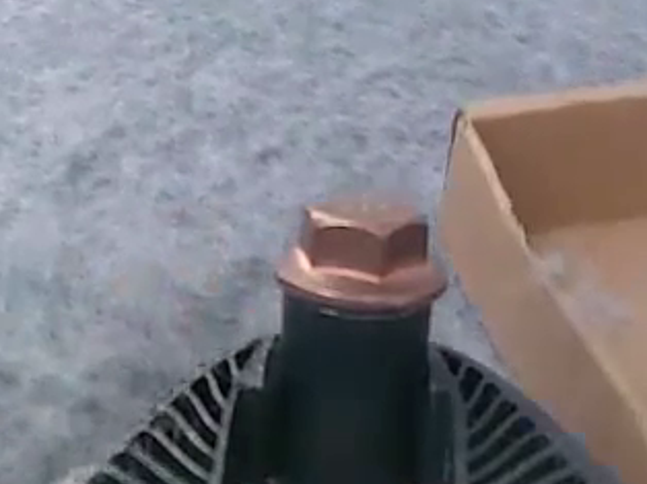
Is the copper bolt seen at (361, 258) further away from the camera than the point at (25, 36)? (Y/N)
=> N
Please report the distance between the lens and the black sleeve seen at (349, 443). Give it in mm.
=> 109 millimetres
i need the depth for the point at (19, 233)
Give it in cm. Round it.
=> 25 centimetres
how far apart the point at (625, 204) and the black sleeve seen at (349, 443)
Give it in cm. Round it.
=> 17 centimetres
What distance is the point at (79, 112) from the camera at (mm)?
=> 301 millimetres
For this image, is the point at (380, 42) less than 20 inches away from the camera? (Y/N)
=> Y
